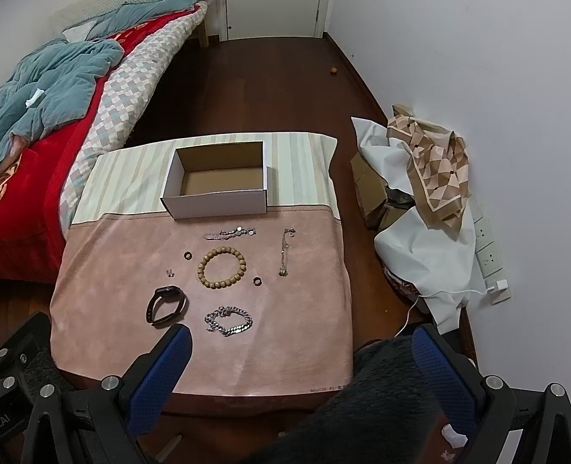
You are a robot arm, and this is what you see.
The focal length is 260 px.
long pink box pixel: Not in the image
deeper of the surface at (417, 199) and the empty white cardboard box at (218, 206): The surface at (417, 199)
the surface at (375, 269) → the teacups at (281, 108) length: Teacups not found
